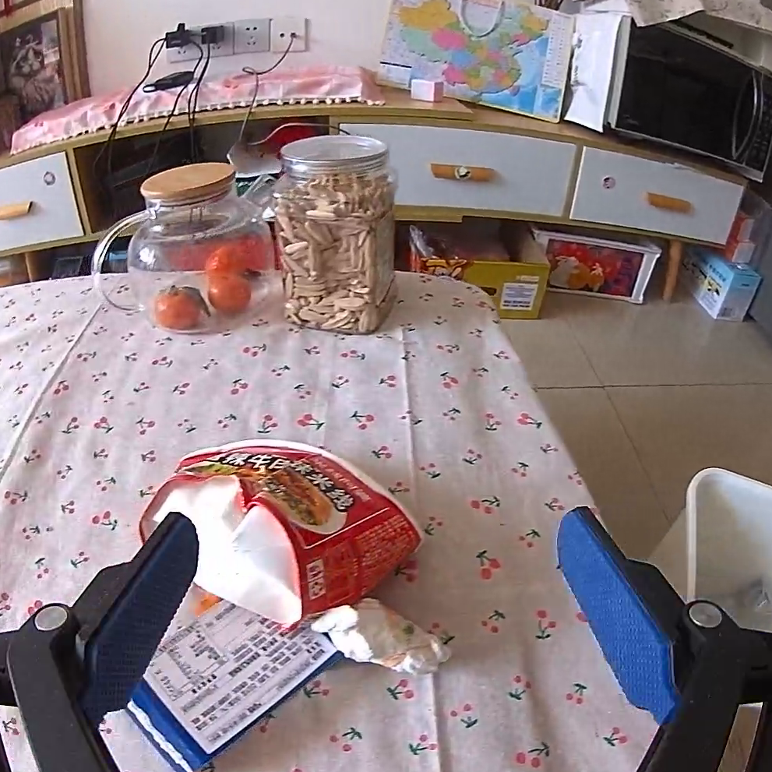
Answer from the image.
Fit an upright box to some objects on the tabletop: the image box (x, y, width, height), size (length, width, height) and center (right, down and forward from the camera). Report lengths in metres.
1. crumpled white tissue: [312, 598, 138, 77]; [0.056, 0.027, 0.043]; [-0.001, 0.116, 0.193] m

